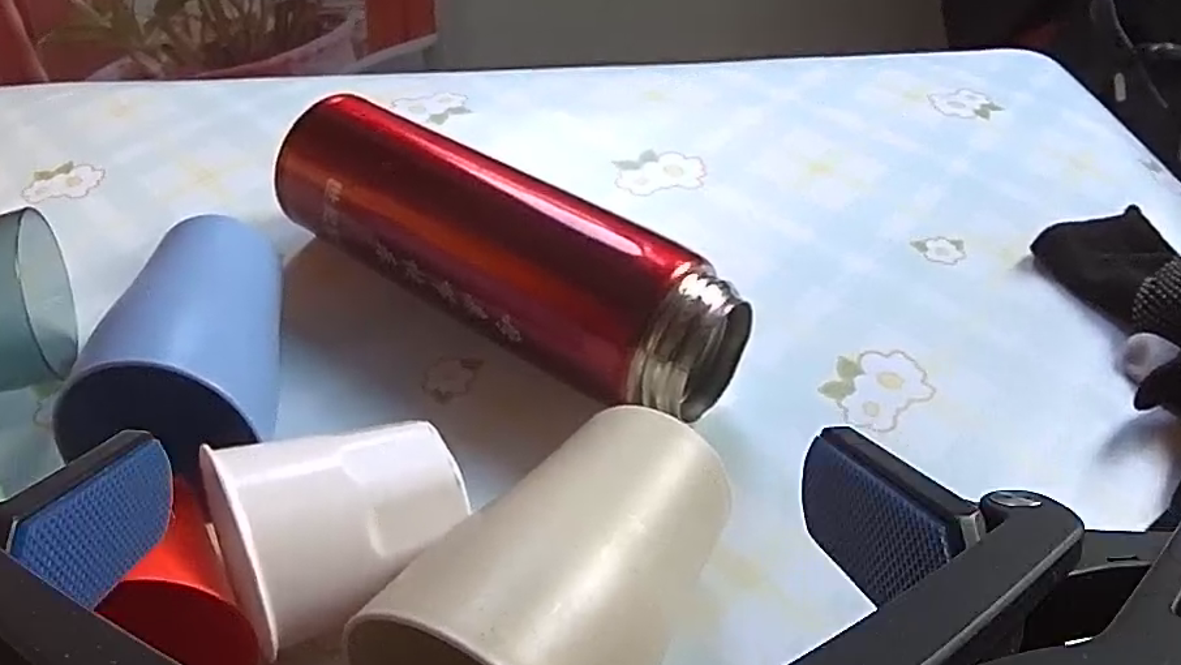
Measured across, the red metal flask at x=622, y=312 comes to 2.1in.
